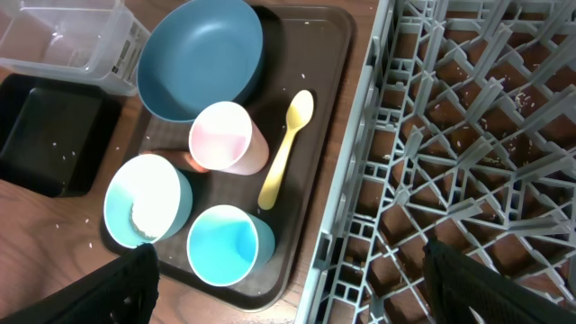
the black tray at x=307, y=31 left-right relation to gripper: right
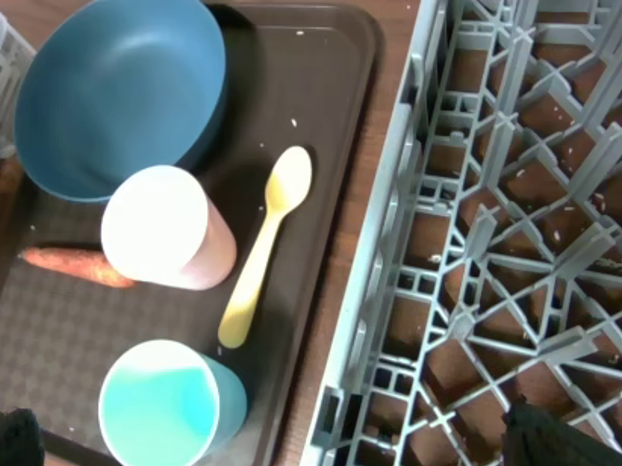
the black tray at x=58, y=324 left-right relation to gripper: left
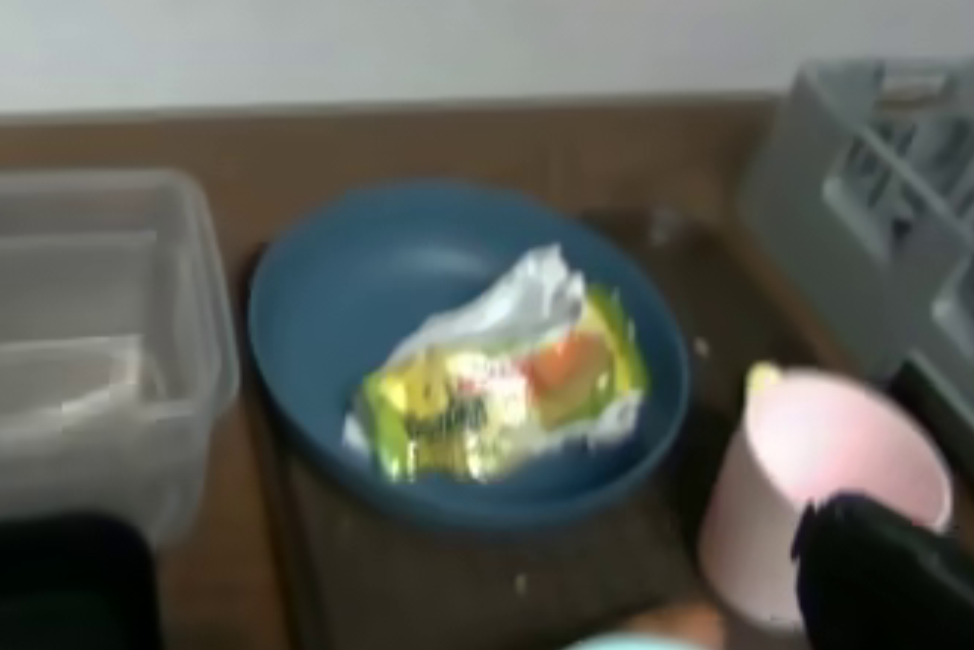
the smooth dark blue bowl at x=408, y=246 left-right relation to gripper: right
